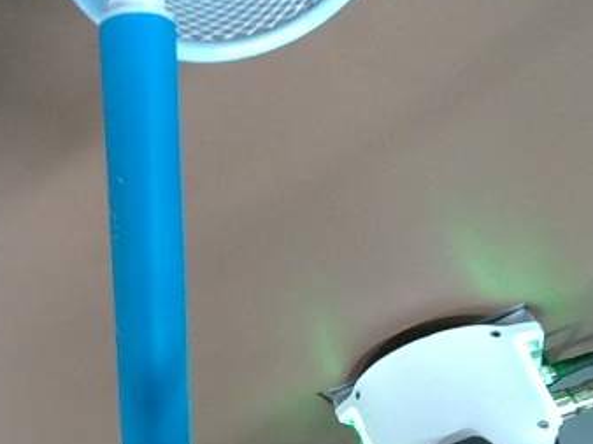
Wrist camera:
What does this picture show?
A long blue handle joined to a pale-rimmed mesh head is seen against a brown surface, with a white device and some green glow at the lower right.
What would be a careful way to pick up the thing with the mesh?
Grip it by the long handle and avoid pressing on the mesh.
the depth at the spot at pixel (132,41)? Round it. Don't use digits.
Thirteen centimetres
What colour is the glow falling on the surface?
Green
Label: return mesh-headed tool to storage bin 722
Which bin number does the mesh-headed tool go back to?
Bin 722
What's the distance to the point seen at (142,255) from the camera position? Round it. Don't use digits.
Thirteen centimetres
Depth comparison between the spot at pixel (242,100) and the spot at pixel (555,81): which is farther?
The spot at pixel (555,81)
